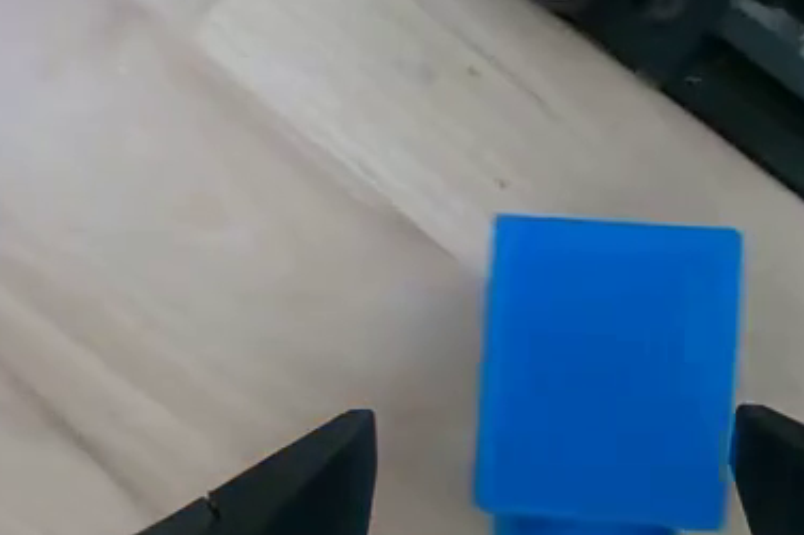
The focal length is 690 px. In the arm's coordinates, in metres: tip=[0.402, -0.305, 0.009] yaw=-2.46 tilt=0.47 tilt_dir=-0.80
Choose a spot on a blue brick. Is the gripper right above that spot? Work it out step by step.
Blue brick: at (608, 399)
Spot straight below the gripper: (549, 429)
Error right in the picture: about 0.007 m
Error up in the picture: about 0.005 m
Picture right, in the arm's axes = (cos(yaw), sin(yaw)) = (cos(-2.46), sin(-2.46)) = (-0.777, -0.630)
Picture up, in the arm's axes = (-sin(yaw), cos(yaw)) = (0.630, -0.777)
Move = error right * picture right + error up * picture up = 0.007 * (-0.777, -0.630) + 0.005 * (0.630, -0.777) = (-0.002, -0.008) m
New position = tip + move = (0.402, -0.305) + (-0.002, -0.008) = (0.400, -0.313) m
Distance to move = sqrt((-0.002)^2 + (-0.008)^2) = 0.008 m
Lined up (within 0.02 m)? 0.008 < 0.02, so yes
